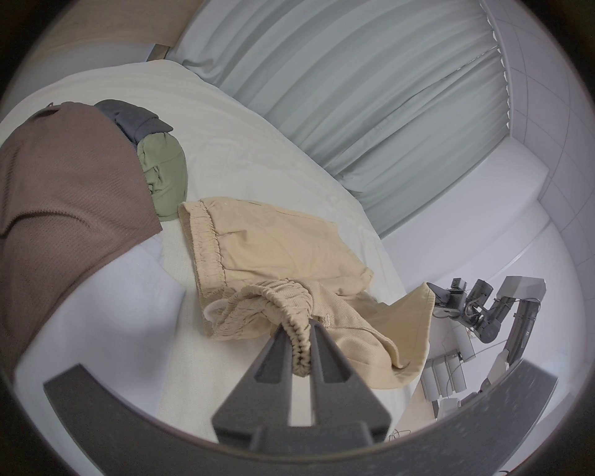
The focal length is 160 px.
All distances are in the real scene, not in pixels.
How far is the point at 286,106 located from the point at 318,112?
0.227m

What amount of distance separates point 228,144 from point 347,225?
56.9cm

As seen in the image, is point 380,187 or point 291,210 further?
point 380,187

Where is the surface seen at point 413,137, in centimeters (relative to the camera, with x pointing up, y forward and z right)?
(87.2, 105.2, 99.8)

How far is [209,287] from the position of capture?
15.4cm

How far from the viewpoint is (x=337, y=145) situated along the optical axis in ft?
3.799

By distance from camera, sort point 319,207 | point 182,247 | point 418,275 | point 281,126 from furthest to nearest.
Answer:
point 418,275
point 281,126
point 319,207
point 182,247

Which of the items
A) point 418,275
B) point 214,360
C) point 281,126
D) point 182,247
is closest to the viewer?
point 214,360

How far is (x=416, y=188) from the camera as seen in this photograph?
149.6 centimetres

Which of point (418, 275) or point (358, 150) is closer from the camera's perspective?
point (358, 150)

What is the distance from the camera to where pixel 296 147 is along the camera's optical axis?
40.42 inches

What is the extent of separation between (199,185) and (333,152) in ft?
4.029

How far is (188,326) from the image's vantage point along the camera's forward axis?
129 millimetres

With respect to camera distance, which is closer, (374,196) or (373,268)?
(373,268)

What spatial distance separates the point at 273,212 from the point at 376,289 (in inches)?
17.88

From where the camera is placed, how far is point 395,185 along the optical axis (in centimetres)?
146.8

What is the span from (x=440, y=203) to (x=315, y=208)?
2094 mm

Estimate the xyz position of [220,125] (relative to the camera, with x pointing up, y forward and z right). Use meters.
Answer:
(0.350, 0.402, -0.236)

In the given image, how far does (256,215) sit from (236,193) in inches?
3.25

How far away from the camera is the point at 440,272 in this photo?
5.419ft

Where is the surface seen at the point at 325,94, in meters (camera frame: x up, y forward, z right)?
(0.942, 0.818, 0.185)

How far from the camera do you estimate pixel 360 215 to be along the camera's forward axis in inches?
45.69

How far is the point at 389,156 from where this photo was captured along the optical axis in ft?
3.935
